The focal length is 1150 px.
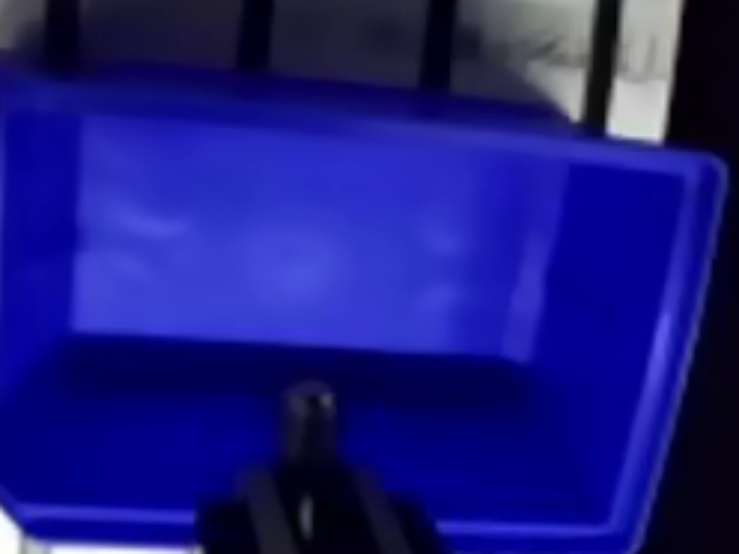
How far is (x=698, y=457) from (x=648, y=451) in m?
1.354

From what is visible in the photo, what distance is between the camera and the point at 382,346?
1.080 ft

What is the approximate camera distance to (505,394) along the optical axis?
1.098 feet

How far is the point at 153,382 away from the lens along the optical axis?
305 mm

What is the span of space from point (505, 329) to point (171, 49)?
0.413 feet

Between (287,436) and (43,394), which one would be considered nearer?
(287,436)

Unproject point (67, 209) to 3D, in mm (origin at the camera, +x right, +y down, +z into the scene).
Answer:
(-78, -18, 289)

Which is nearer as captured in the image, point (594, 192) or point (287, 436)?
point (287, 436)

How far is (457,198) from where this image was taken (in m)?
0.322

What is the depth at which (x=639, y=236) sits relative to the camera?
0.927 feet

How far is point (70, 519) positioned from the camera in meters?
0.246

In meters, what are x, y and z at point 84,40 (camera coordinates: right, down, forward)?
(-0.072, -0.062, 0.286)

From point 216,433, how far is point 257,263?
50 millimetres

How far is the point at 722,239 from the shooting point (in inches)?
57.52

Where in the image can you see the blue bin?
[338,242]

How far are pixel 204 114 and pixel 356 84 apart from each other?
0.080 meters

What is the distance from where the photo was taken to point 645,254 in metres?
0.280
